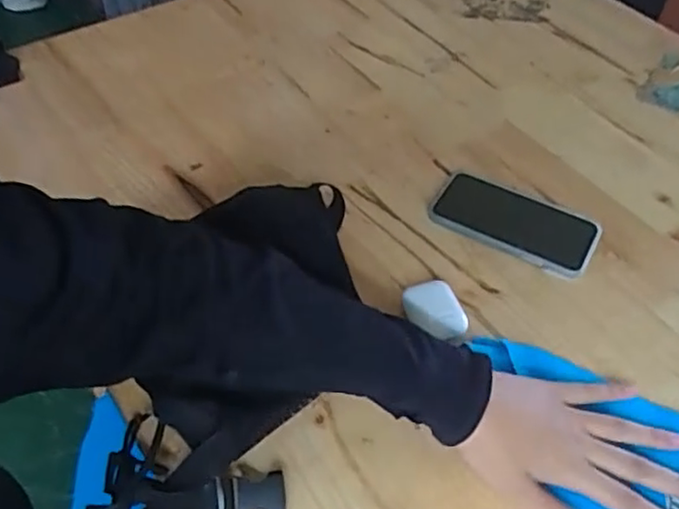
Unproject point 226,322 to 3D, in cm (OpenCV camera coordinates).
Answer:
(-6.9, 4.1, 39.9)

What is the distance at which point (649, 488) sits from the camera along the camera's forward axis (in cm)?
44.6

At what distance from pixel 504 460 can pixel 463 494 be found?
0.118ft

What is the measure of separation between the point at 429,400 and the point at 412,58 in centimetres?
49.3

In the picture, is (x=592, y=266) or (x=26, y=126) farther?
(x=26, y=126)

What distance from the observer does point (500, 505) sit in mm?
437

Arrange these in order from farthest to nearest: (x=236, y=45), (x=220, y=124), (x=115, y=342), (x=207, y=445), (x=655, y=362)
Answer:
(x=236, y=45)
(x=220, y=124)
(x=655, y=362)
(x=207, y=445)
(x=115, y=342)

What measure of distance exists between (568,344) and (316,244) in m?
0.218

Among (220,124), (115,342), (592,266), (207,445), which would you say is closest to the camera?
(115,342)

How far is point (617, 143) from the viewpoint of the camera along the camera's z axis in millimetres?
698

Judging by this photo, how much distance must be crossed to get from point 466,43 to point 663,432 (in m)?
0.518

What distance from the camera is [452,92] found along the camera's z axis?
2.422 feet

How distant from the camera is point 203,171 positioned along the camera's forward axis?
25.30 inches

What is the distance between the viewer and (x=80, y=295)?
347 mm

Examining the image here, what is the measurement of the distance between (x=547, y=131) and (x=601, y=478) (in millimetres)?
385

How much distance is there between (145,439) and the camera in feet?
1.546

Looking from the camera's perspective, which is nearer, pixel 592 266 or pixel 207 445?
pixel 207 445

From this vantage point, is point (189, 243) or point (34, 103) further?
point (34, 103)

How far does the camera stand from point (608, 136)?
2.313 ft

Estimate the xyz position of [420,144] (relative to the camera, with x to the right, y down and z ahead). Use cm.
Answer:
(8.3, -11.3, 68.0)

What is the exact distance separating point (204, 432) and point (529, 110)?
1.642 feet

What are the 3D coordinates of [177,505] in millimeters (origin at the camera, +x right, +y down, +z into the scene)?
(-105, 164, 425)

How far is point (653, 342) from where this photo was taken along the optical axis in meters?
0.542
